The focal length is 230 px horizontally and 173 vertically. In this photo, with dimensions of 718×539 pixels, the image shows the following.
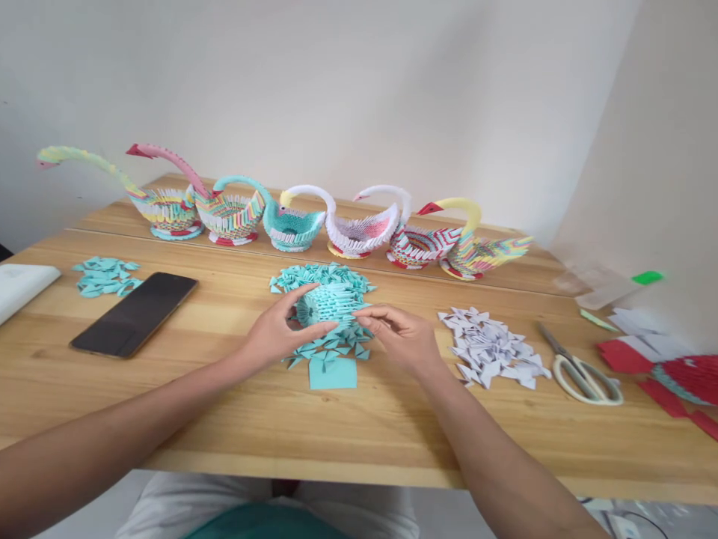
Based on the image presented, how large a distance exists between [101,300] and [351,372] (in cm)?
38.8

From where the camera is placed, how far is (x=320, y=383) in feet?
0.98

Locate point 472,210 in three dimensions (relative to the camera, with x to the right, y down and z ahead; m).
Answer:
(0.201, -0.144, 0.469)

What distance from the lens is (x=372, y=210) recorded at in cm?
70.2

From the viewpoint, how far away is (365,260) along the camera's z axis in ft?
1.78

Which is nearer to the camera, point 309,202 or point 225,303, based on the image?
point 225,303

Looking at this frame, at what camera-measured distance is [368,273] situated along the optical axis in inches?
20.07

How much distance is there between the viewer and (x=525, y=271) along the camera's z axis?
71.3 cm

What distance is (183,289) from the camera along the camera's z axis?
0.34 meters

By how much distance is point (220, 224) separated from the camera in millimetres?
401

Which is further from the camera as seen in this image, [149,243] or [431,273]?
[431,273]

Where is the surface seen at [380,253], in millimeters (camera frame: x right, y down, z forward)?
(47, -51, 573)

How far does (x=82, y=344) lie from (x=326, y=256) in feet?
1.48

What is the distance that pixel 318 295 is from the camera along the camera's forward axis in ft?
0.91

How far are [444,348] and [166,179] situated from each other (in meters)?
0.86

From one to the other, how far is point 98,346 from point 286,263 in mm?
345

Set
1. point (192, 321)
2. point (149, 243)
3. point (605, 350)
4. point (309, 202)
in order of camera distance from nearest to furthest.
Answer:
point (192, 321)
point (149, 243)
point (605, 350)
point (309, 202)

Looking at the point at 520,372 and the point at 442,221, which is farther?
the point at 442,221

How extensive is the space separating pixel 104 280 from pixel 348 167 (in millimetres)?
695

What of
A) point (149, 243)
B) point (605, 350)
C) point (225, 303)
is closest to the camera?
point (225, 303)

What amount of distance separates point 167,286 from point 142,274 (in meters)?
0.07

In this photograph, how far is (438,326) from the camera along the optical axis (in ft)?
1.47

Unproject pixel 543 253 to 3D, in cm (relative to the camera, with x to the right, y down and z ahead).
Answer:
(55.2, -6.5, 82.7)
